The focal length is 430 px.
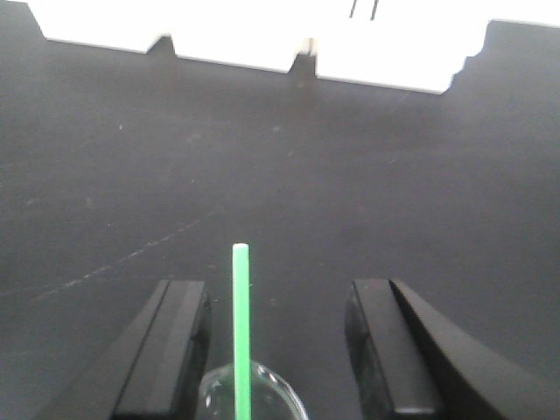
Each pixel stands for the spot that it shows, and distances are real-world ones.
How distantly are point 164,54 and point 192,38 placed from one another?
5.7 cm

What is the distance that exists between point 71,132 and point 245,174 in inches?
6.38

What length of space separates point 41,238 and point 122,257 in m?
0.060

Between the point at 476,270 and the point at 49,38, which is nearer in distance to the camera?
the point at 476,270

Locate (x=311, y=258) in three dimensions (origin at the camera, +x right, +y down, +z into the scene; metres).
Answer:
(0.021, 0.040, 0.284)

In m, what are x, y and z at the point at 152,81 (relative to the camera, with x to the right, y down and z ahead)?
(-0.129, -0.118, 0.440)

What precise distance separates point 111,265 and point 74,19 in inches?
12.26

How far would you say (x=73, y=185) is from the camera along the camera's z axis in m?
0.329

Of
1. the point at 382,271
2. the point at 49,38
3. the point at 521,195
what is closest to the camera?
the point at 382,271

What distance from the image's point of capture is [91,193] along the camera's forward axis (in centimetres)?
32.3

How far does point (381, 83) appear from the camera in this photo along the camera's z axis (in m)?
0.422

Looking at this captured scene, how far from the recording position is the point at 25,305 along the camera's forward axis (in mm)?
256

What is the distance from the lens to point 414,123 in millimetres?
396

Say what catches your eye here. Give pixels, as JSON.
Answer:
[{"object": "clear glass vessel", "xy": [263, 398]}]

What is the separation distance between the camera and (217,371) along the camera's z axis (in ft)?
0.647

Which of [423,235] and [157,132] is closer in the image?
[423,235]

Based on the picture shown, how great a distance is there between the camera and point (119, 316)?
9.90 inches

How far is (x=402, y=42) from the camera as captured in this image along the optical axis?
37.9 centimetres
